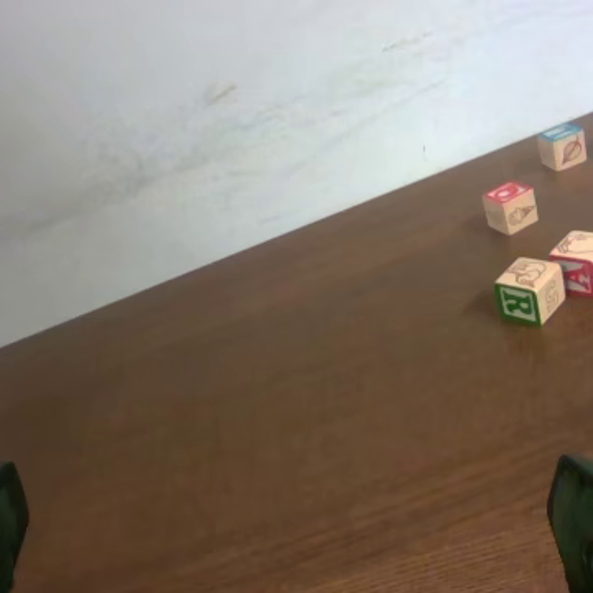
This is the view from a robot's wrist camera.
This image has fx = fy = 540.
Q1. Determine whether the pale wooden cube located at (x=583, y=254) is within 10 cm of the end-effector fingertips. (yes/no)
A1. No.

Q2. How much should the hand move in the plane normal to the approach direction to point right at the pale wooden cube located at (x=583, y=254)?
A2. Right by 18.7 cm, then down by 5.3 cm.

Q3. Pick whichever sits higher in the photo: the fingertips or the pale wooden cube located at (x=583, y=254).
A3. The pale wooden cube located at (x=583, y=254).

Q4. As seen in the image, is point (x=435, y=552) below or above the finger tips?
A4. Below.

